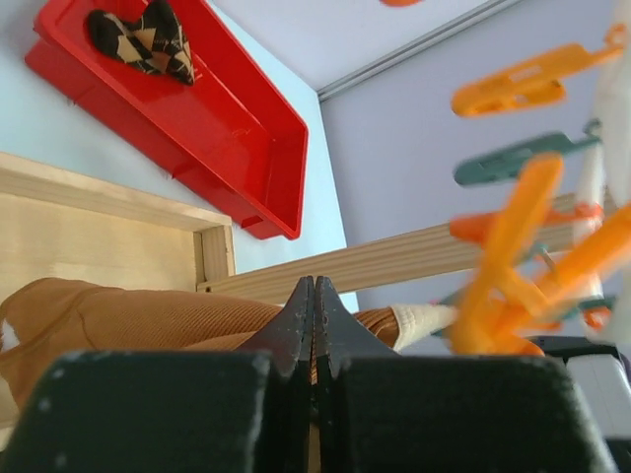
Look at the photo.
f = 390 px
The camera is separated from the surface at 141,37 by 54.2 cm.
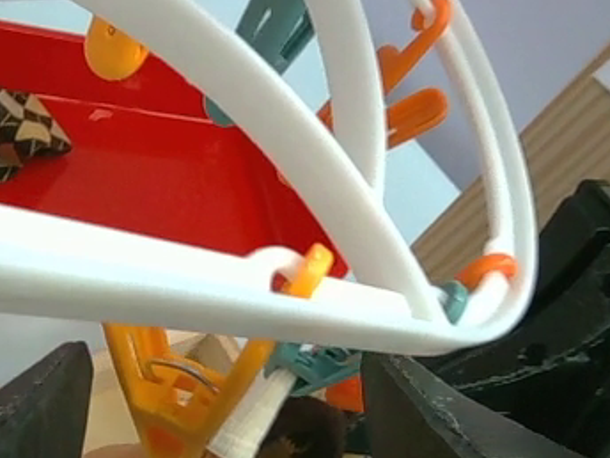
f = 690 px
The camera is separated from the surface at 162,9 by 10.4 cm.
